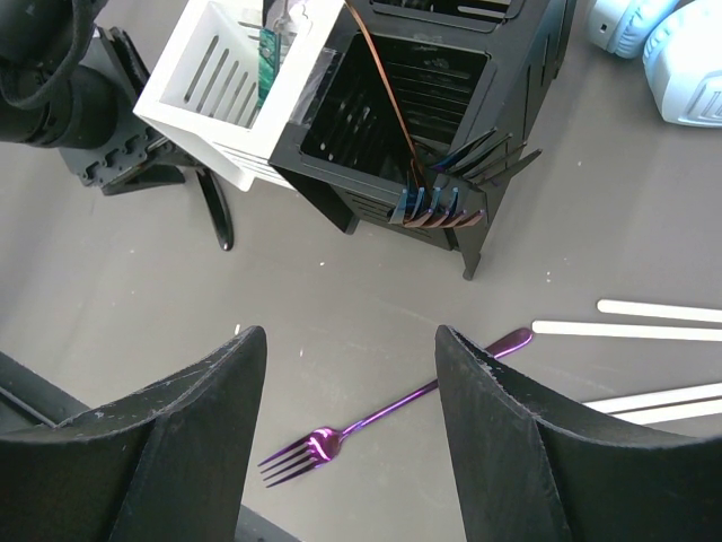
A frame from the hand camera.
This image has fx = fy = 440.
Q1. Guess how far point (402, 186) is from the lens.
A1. 21.0 centimeters

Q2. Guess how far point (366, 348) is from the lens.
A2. 33.2 centimeters

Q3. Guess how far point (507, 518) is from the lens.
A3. 8.0 centimeters

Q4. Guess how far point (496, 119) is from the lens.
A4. 20.4 centimeters

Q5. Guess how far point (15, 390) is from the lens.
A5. 42.3 centimeters

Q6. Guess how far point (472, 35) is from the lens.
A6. 21.7 centimeters

